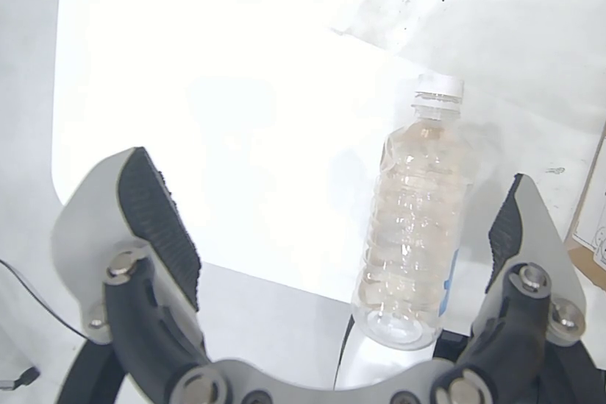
the bottle observed depth = 22.0cm
estimated width of the bottle = 6.0cm
length estimate for the bottle = 17.9cm
